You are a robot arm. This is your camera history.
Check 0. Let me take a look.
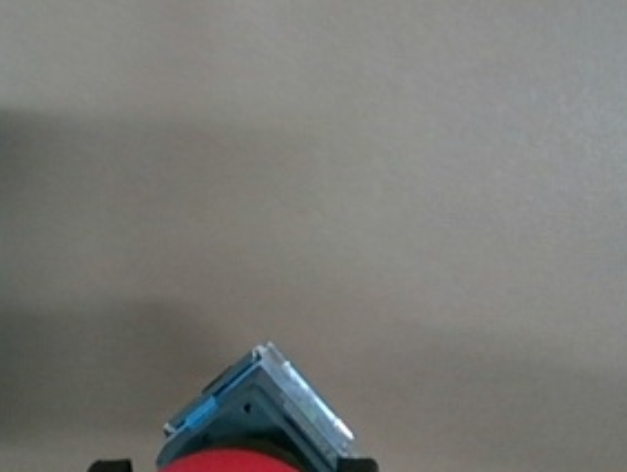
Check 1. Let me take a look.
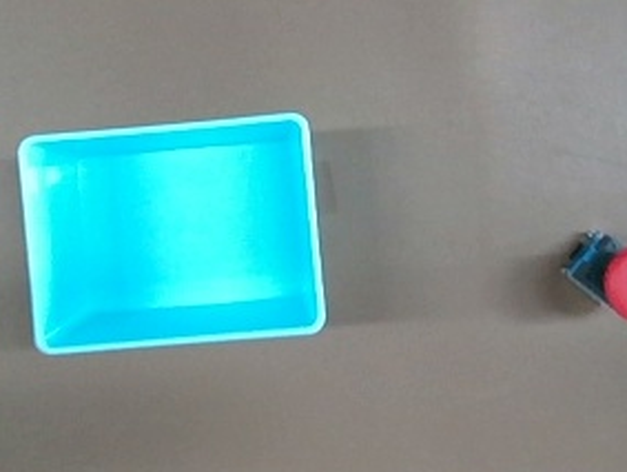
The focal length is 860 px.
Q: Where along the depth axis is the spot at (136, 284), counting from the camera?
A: Around 49.5 cm
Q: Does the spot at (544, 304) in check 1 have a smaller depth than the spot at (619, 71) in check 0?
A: No
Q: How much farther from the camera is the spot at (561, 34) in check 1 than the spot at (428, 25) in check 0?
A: 21.8 cm
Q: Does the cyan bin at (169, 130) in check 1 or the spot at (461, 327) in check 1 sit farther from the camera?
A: The spot at (461, 327) in check 1
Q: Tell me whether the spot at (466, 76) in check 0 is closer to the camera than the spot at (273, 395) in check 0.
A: No
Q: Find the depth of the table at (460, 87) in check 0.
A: Around 27.0 cm
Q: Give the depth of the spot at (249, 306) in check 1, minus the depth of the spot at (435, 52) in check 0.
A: 21.3 cm
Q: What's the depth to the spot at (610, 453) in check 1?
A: Around 50.2 cm
